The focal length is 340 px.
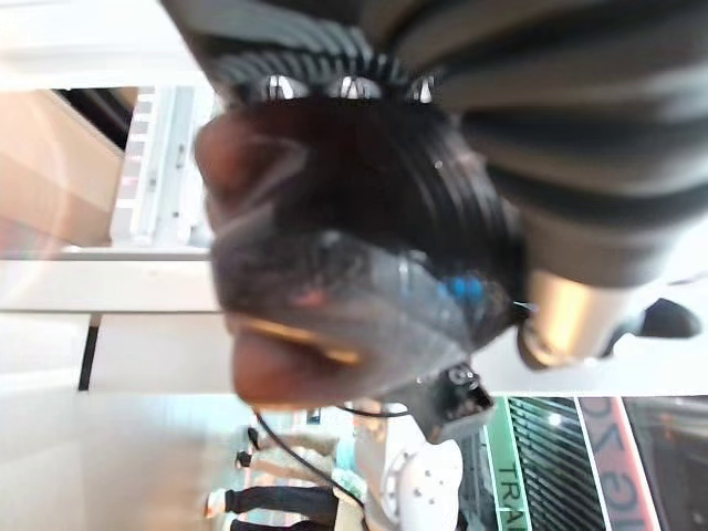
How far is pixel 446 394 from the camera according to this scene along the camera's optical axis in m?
0.18

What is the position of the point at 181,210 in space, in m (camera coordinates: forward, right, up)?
(0.360, -0.188, 0.077)

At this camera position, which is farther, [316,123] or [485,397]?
[485,397]

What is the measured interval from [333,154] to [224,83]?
3.3cm

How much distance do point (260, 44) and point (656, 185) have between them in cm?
7.5

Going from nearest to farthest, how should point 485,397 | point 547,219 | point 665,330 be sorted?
point 547,219 → point 665,330 → point 485,397

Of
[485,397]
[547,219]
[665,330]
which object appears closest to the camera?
[547,219]

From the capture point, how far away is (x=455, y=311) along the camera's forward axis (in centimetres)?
8.2

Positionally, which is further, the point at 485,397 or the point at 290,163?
the point at 485,397

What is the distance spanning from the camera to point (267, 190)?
0.07 metres

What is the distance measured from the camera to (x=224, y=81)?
8.0 centimetres

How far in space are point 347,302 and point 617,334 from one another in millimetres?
60

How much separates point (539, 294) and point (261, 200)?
2.53 inches

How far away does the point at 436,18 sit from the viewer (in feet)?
0.17

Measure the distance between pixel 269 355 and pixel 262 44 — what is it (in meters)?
0.06

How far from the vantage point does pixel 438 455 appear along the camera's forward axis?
8.39 inches

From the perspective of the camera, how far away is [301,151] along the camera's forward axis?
0.07m

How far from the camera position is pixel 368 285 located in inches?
2.90

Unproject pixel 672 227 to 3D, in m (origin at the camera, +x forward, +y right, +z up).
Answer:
(0.054, 0.049, 0.009)

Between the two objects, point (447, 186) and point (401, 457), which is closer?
point (447, 186)

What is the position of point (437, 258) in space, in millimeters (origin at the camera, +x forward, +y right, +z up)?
(75, 16, 6)

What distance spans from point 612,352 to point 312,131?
8.6 cm

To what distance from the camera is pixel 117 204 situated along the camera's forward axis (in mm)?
365
